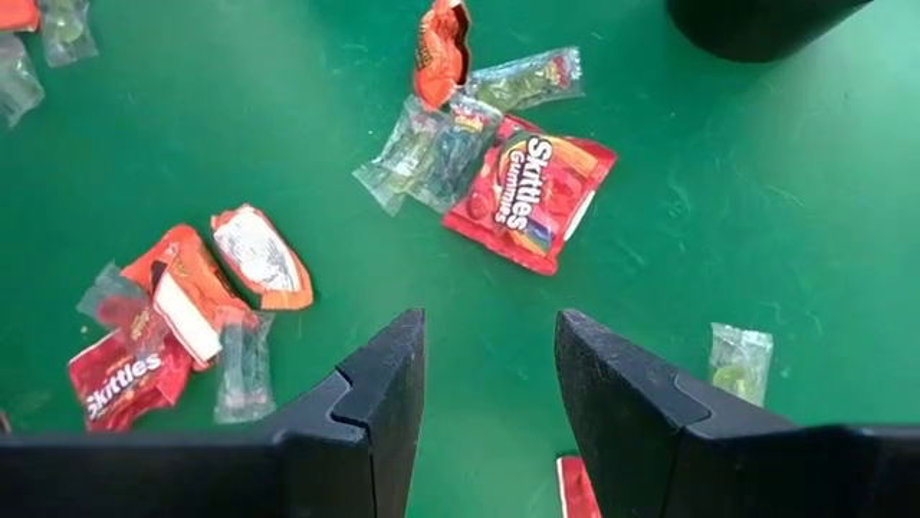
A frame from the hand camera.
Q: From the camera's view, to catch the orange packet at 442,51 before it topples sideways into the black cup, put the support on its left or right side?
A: right
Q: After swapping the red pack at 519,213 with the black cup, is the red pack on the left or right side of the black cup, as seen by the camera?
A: right
